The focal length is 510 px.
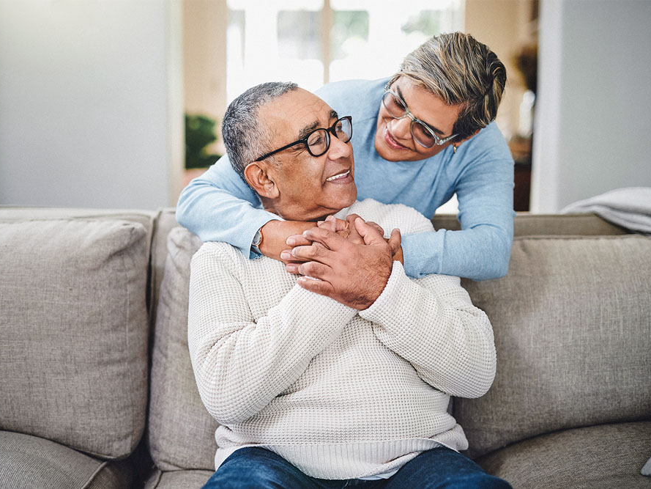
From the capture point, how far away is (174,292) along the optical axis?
139cm

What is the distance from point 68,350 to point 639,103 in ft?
12.2

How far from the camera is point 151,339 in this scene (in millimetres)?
1482

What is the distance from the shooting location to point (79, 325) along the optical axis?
126 centimetres

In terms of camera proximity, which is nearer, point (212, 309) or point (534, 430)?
point (212, 309)

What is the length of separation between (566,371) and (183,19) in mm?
5900

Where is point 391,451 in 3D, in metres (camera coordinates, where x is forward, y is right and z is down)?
(1.05, 0.13, 0.42)

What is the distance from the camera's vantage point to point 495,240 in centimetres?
125

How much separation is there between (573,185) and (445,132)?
261cm

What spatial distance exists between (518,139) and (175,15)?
3.88 m

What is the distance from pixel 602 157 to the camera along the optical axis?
3486 mm

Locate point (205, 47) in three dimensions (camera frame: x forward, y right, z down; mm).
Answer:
(5960, -1397, -2291)

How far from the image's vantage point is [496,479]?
36.0 inches

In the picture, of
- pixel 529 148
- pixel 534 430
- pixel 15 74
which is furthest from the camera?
pixel 529 148

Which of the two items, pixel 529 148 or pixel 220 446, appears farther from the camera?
pixel 529 148

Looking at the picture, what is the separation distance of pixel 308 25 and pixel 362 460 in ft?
18.7

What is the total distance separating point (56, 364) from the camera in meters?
1.25

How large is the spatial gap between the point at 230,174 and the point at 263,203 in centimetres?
13

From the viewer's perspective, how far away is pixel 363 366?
1.08m

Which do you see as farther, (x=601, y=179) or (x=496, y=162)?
(x=601, y=179)

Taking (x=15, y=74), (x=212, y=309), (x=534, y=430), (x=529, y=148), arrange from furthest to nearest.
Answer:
(x=529, y=148) > (x=15, y=74) > (x=534, y=430) > (x=212, y=309)

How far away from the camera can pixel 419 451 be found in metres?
1.08

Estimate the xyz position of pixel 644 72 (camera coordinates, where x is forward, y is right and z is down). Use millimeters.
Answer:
(3438, 2119, -1140)
